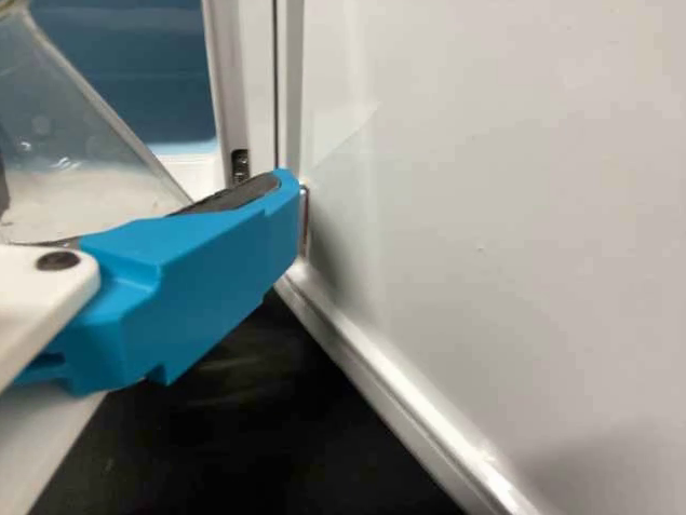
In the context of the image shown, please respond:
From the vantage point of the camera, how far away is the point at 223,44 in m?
0.191

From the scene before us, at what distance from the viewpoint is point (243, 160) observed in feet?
0.719

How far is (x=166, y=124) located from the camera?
0.313 metres

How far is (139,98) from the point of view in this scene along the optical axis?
33.5 centimetres
